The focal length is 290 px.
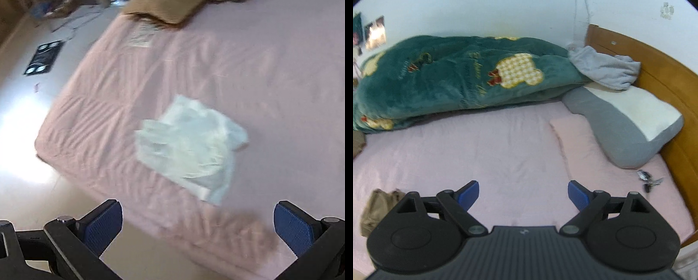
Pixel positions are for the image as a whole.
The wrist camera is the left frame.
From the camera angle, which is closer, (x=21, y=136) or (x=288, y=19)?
(x=288, y=19)

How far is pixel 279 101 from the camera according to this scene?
1.636ft

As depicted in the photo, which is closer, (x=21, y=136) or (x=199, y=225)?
(x=199, y=225)

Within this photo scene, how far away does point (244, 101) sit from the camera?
20.63 inches

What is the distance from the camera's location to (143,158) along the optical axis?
0.52 meters

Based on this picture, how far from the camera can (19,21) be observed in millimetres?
1980

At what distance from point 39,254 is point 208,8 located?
0.70m

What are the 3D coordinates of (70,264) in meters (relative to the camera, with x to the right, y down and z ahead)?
(-0.029, 0.035, 0.075)

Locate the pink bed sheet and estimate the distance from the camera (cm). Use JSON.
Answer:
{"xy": [302, 47], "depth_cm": 53.1}

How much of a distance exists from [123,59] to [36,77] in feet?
3.97

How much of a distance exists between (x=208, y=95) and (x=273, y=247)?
30.1cm

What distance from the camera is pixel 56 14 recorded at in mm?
1776

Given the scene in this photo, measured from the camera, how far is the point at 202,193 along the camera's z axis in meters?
0.45

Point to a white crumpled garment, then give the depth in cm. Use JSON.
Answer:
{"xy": [192, 146], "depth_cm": 46.6}

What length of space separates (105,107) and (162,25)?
248 mm

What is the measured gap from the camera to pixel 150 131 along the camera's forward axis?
0.50 metres

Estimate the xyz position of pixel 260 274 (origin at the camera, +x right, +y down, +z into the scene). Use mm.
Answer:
(125, 198, 390)

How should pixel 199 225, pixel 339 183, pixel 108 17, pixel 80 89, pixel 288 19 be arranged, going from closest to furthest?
pixel 339 183
pixel 199 225
pixel 288 19
pixel 80 89
pixel 108 17

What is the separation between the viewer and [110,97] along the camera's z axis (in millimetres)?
653
